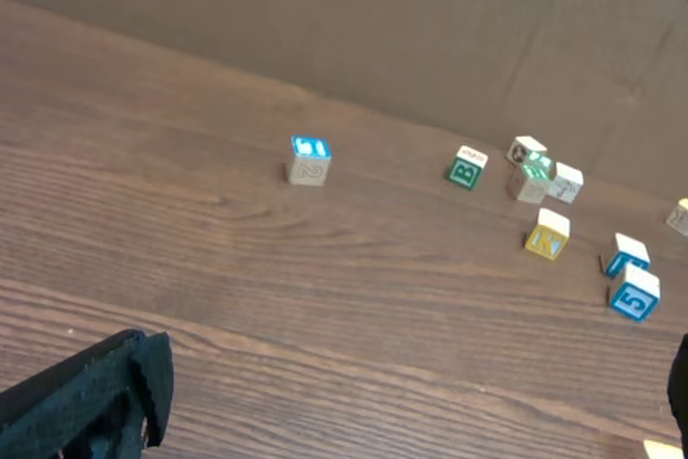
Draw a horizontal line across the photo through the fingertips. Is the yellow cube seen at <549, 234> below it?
no
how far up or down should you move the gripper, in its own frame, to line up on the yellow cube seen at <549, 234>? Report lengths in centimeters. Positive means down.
16.6
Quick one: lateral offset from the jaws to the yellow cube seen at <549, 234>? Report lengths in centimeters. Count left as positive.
-13.1
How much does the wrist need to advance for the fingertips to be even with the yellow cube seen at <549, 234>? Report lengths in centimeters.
31.0
